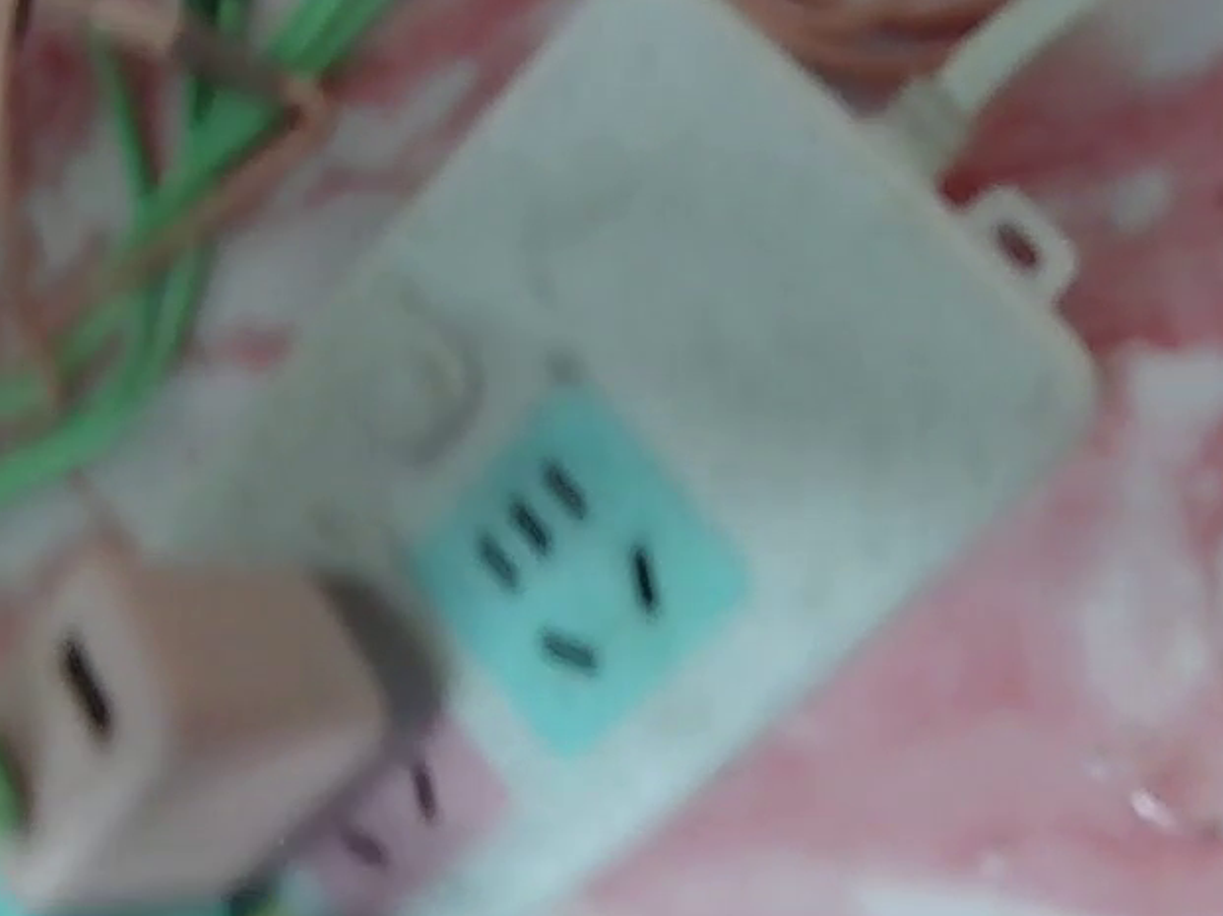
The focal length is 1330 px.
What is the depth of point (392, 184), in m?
0.202
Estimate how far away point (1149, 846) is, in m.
0.153
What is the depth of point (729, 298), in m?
0.147
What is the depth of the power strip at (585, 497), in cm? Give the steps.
Physical span ≈ 7.6 cm
Opposite edges: (370, 258), (780, 713)
Span in pixels = √((780 − 370)² + (713 − 258)²) = 612 px
Distance from the camera = focal length × physical span ÷ span in pixels = 1330 × 7.6 ÷ 612 = 16.5 cm
